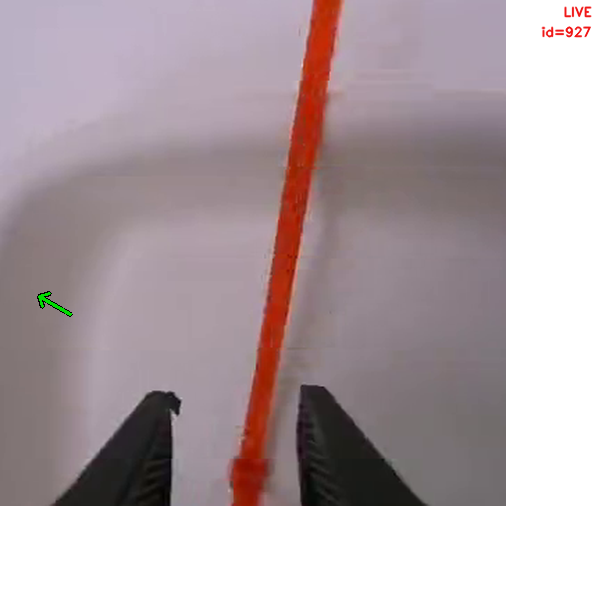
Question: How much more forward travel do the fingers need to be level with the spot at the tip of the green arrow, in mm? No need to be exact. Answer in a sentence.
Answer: Only counting the approach direction, the spot at the tip of the green arrow is forward of the fingertip plane by 76mm.

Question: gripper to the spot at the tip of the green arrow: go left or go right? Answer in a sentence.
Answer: The side of the gripper that the spot at the tip of the green arrow is on is the left.

